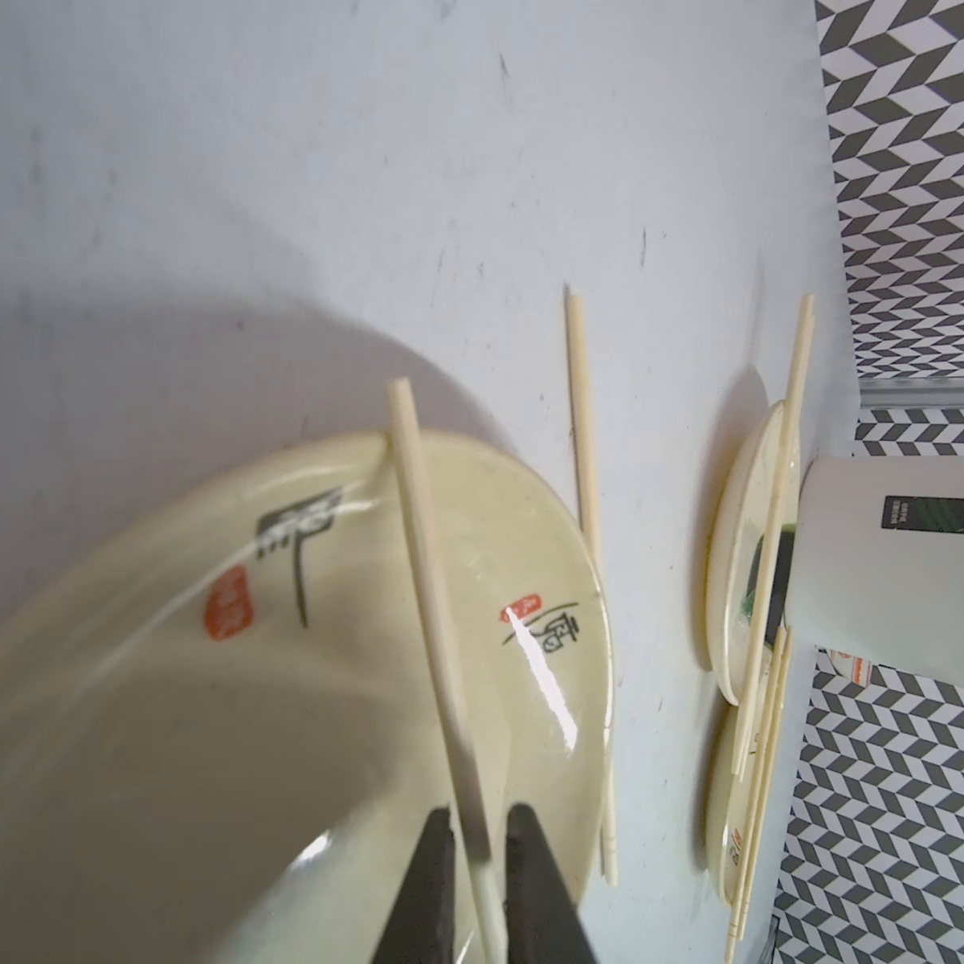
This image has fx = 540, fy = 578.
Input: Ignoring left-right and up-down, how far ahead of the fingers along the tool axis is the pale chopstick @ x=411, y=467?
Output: 20 mm
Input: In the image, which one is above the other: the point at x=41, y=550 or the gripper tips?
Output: the point at x=41, y=550
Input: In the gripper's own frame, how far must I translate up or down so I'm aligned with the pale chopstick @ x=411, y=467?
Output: 55 mm up
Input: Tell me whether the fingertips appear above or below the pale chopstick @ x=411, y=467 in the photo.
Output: below
